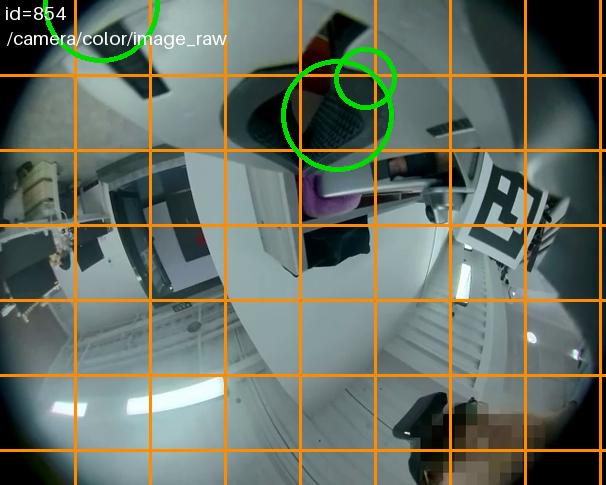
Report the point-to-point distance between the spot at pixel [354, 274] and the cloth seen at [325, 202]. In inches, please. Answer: The distance of the spot at pixel [354, 274] from the cloth seen at [325, 202] is about 15.3 in.
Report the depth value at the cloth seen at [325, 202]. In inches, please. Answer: From the lens, the cloth seen at [325, 202] is about 5.5 in away.
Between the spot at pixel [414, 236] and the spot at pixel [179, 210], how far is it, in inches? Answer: The vector from the spot at pixel [179, 210] to the spot at pixel [414, 236] has a length of 151.9 in.
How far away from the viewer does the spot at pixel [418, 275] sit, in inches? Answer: From the viewpoint of this photo, the spot at pixel [418, 275] is 47.6 in away.
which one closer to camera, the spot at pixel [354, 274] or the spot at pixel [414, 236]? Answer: Comparing the spot at pixel [354, 274] and the spot at pixel [414, 236], the smaller distance from the camera belongs to the spot at pixel [354, 274].
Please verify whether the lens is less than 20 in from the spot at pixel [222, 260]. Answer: Yes
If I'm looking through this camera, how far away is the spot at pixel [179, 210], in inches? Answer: The image puts the spot at pixel [179, 210] at a depth of 96.8 in.
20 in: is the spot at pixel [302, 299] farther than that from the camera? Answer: No
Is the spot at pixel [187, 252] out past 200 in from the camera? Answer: No
